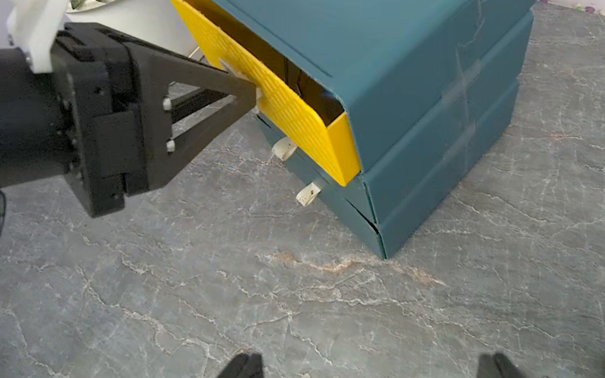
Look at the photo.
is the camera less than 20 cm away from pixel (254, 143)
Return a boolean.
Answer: False
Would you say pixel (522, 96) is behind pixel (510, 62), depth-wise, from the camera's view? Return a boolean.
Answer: True
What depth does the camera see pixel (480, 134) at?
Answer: The z-distance from the camera to pixel (480, 134) is 36.1 cm.
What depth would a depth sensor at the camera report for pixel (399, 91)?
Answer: Relative to the camera, pixel (399, 91) sits at a depth of 22.6 cm.
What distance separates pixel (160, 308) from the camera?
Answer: From the viewpoint of this photo, pixel (160, 308) is 43.4 cm away.
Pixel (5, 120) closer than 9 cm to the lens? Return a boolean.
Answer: False
